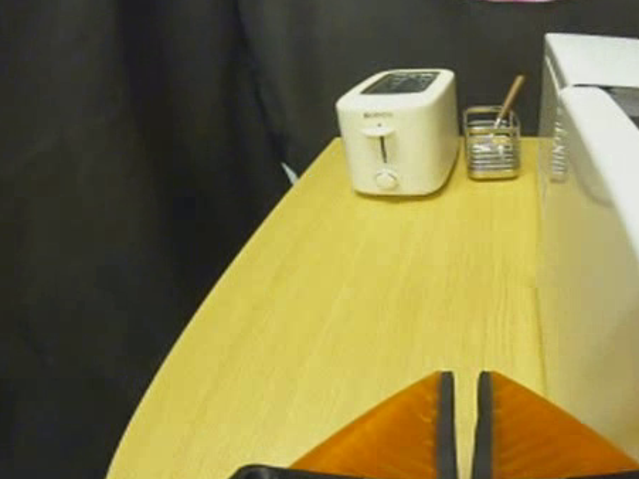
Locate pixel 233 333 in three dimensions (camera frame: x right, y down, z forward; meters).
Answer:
(-0.091, 0.105, 0.442)

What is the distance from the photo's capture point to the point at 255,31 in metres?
0.705

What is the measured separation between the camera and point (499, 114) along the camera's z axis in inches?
22.61

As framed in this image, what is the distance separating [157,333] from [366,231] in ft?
1.239

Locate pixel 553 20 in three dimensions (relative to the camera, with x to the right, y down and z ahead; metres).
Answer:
(0.319, -0.371, 0.526)

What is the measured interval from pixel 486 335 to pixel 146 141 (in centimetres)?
52.0

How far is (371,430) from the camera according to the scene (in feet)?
0.353

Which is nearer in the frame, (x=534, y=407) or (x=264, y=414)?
(x=534, y=407)

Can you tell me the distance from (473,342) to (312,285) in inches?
7.19

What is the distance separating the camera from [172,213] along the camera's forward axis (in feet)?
2.200

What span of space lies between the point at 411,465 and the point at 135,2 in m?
0.654

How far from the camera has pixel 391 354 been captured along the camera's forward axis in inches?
14.86

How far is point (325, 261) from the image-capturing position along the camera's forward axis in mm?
506

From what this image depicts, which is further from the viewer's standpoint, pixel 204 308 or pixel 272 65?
pixel 272 65

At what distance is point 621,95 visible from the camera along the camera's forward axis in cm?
21.9

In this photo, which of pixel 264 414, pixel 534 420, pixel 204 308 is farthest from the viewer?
pixel 204 308

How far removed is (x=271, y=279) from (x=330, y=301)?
0.268 ft

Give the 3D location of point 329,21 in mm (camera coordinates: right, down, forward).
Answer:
(-8, -396, 665)

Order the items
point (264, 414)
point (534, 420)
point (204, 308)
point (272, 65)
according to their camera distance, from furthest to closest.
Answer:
1. point (272, 65)
2. point (204, 308)
3. point (264, 414)
4. point (534, 420)

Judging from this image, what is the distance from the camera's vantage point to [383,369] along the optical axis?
36.7 cm

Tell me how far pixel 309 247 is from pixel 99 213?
0.945 feet

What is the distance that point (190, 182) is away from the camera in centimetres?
70.1

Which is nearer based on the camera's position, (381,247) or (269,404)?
(269,404)
